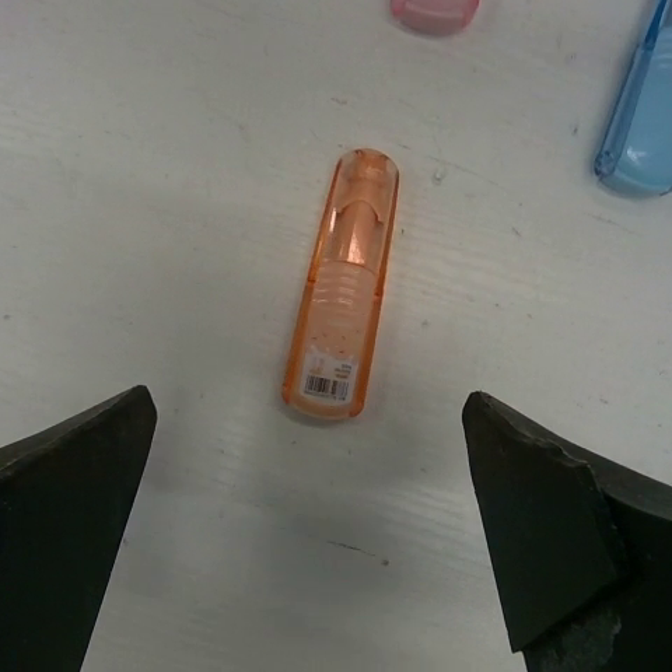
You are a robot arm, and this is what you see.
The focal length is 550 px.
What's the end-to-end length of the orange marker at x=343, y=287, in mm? 84 mm
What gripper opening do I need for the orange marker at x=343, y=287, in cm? 2.4 cm
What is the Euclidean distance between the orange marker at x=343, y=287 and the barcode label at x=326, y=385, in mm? 31 mm
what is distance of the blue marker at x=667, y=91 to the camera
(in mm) 165 mm
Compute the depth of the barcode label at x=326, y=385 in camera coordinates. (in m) 0.170 m
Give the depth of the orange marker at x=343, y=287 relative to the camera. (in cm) 16.9 cm
